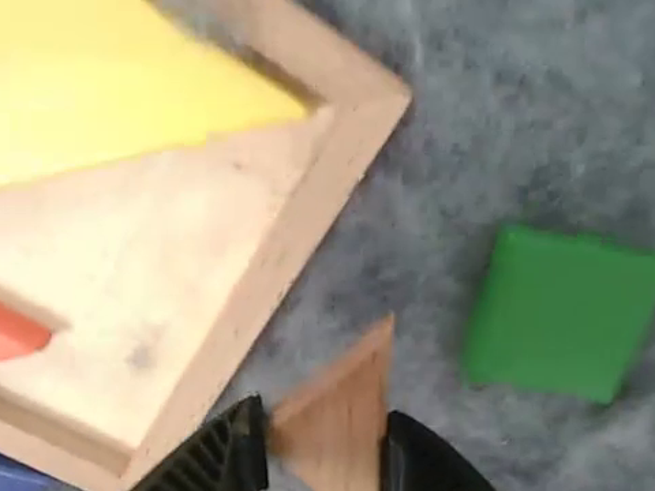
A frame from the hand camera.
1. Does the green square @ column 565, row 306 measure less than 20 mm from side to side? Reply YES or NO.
NO
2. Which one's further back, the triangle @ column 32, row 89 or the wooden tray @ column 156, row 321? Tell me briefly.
The wooden tray is more distant.
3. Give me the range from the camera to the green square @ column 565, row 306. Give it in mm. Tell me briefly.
Depth: 132 mm.
